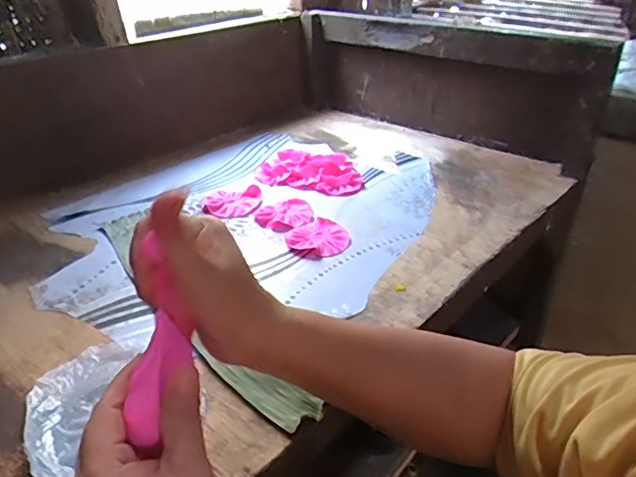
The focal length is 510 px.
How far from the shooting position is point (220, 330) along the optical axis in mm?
288

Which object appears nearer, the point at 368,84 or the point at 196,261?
the point at 196,261

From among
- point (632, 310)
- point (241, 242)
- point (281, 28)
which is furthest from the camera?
point (281, 28)

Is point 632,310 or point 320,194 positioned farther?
point 632,310

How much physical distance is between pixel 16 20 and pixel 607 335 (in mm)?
1103

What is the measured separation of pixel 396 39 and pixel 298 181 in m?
0.325

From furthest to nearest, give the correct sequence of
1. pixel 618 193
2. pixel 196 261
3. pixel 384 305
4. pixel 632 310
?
1. pixel 632 310
2. pixel 618 193
3. pixel 384 305
4. pixel 196 261

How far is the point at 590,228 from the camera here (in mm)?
821

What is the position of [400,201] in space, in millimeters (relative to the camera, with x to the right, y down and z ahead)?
(113, -51, 698)

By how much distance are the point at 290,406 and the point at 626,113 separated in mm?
617

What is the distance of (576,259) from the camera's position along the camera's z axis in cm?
85.3

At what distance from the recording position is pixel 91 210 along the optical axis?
2.194 ft

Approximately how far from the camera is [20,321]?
492mm

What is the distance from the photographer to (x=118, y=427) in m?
0.251

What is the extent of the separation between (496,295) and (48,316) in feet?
2.123

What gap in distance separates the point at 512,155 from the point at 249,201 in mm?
426

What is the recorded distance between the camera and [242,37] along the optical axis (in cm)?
95.2

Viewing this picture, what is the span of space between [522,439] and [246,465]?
184 millimetres

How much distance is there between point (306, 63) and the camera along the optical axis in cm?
98.5

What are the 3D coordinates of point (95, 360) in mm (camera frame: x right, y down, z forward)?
(-195, 107, 448)

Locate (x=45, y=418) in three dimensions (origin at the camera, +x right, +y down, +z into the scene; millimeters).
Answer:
(-208, 137, 391)

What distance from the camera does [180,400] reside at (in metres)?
0.260

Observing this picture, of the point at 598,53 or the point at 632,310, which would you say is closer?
the point at 598,53
